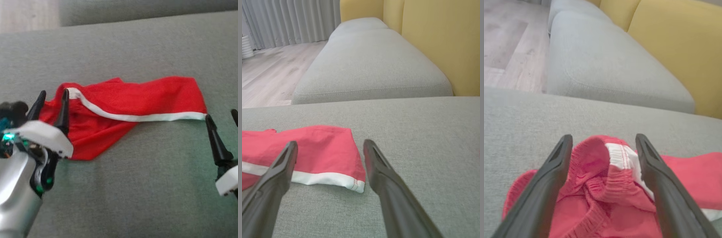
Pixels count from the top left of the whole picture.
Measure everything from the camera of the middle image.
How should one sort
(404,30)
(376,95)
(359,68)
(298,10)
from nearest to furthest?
(376,95), (359,68), (404,30), (298,10)

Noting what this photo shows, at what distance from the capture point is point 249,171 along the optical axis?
0.183 m

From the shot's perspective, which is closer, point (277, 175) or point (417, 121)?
point (277, 175)

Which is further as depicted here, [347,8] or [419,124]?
[347,8]

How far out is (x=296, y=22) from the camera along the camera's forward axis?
10.298 feet

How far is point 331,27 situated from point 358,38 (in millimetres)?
2506

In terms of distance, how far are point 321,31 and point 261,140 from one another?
355.6cm

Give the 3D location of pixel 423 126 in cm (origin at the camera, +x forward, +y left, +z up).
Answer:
(30.6, -10.5, -1.4)

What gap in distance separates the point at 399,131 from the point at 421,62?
0.458 metres

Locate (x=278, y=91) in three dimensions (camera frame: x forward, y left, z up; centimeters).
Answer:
(142.4, 76.6, 26.3)

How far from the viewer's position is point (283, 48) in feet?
10.397

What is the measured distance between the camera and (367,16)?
7.964 feet

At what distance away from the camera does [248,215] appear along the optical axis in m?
0.049

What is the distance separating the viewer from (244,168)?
18.2 cm

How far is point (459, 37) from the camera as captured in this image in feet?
1.942

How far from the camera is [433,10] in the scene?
798mm

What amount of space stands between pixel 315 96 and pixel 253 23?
3.767 meters
